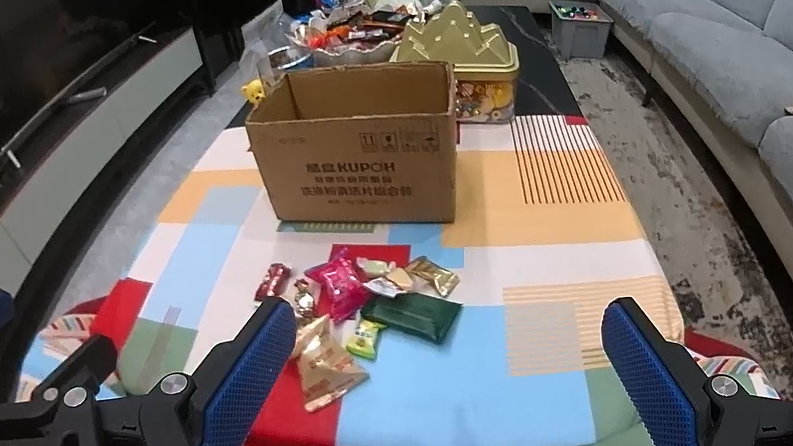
Q1. If a list named the green packet at (419,315) as the bulky one and the brown cardboard box at (347,144) as the compact one, would the list contain an error?
A1. yes

Q2. For the sentence 'the green packet at (419,315) is ___ than the brown cardboard box at (347,144)', which word would give a wrong statement, smaller or bigger?
A2. bigger

